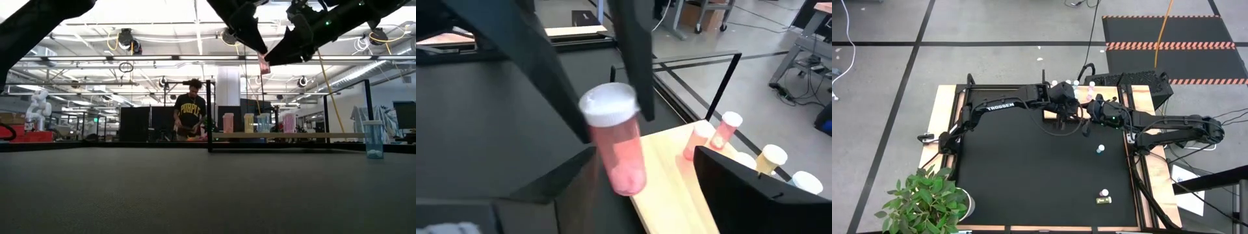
jaw alignment to the pink bottle at pixel column 619, row 153 ... Left 1.3cm, then up 0.5cm
camera-to-pink bottle at pixel column 619, row 153 distance ... 10.0cm
